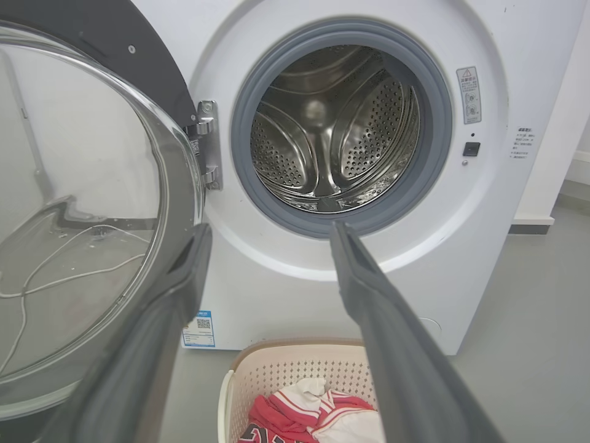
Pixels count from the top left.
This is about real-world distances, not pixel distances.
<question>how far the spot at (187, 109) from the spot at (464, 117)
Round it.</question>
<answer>About 0.40 m</answer>
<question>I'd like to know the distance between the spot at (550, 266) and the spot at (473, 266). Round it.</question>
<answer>About 0.72 m</answer>
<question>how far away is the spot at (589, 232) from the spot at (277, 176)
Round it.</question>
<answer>About 1.30 m</answer>
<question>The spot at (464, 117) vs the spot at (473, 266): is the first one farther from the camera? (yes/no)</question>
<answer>No</answer>
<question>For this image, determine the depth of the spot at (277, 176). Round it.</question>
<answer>About 0.88 m</answer>
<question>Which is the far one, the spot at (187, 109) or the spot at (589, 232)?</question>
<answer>The spot at (589, 232)</answer>
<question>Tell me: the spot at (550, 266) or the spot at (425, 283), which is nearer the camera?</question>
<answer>The spot at (425, 283)</answer>
